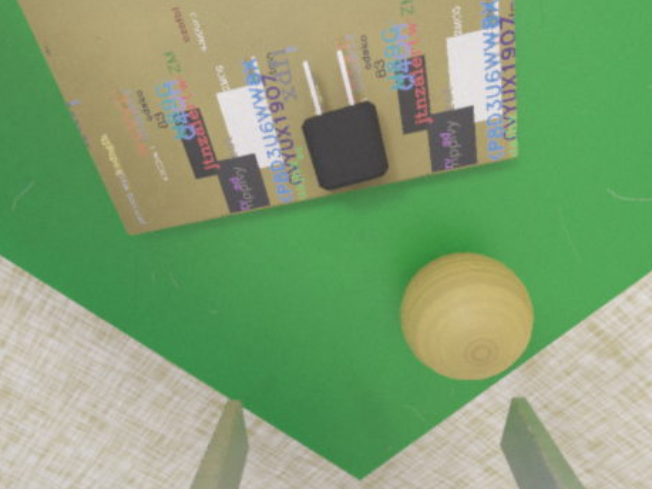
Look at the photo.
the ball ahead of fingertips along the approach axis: 4 cm
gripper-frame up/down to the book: 11 cm up
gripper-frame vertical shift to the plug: 7 cm up
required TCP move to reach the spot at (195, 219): 8 cm to the left, 3 cm up, 9 cm forward
